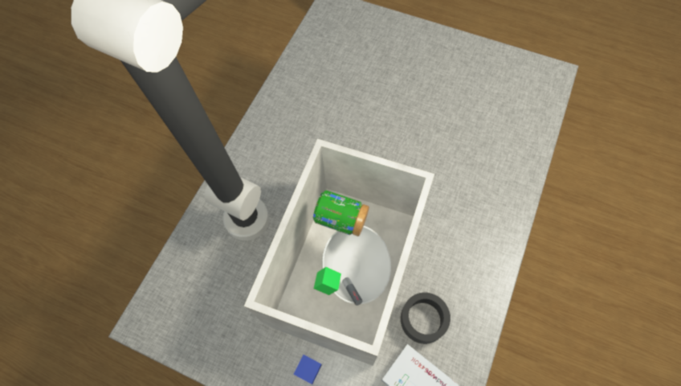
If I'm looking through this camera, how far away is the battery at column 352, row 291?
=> 991 millimeters
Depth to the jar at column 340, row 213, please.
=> 954 millimeters
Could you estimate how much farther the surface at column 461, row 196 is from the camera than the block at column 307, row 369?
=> 188 millimeters
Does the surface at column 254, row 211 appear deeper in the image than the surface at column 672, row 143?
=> no
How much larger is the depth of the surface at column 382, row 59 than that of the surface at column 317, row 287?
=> 446 millimeters
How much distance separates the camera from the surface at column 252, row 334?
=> 1067 millimeters
